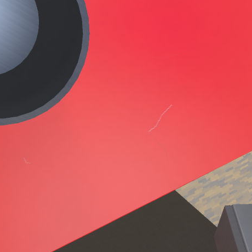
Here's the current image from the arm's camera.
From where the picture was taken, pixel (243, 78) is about 345 millimeters away.
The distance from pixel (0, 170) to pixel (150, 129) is 116 millimeters.
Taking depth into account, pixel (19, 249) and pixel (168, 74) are 173 millimeters apart.
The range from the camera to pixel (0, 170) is 293 millimeters.
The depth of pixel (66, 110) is 299 millimeters.
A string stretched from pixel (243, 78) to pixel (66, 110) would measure 144 millimeters.
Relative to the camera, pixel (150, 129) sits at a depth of 328 millimeters.
